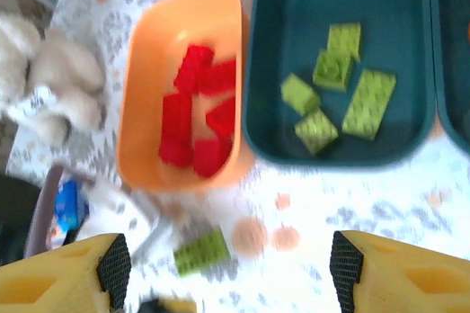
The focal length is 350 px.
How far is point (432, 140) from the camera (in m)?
0.31
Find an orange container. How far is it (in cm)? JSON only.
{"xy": [204, 15], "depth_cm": 46.6}
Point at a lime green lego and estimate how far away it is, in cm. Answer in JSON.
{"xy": [374, 90], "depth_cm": 33.9}
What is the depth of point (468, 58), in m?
0.32
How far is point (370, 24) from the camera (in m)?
0.37
